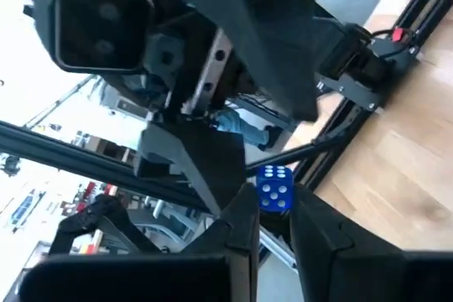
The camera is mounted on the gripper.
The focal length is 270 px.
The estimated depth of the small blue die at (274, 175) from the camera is 10.5 centimeters.
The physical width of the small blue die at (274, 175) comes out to 1.3 centimeters.
